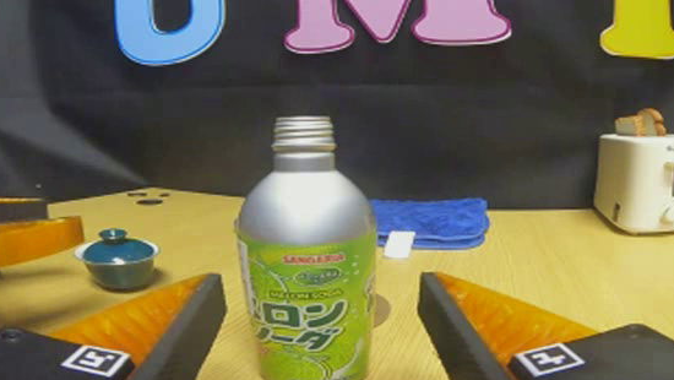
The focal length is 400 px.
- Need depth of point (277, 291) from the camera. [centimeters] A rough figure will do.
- roughly 18cm
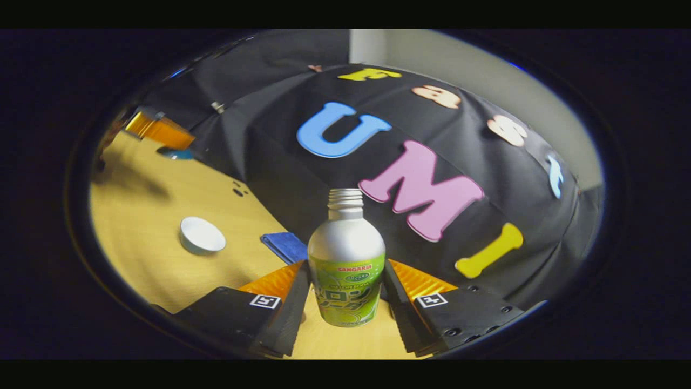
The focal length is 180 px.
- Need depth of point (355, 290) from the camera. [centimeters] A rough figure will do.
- roughly 12cm
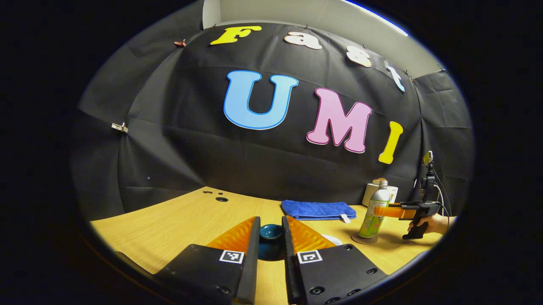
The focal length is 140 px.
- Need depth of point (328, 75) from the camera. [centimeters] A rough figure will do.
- roughly 57cm
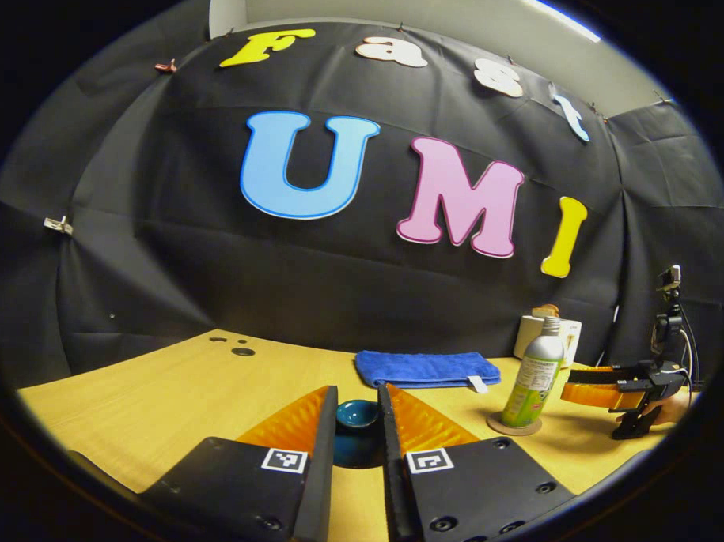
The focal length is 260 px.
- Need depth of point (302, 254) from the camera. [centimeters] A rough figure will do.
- roughly 57cm
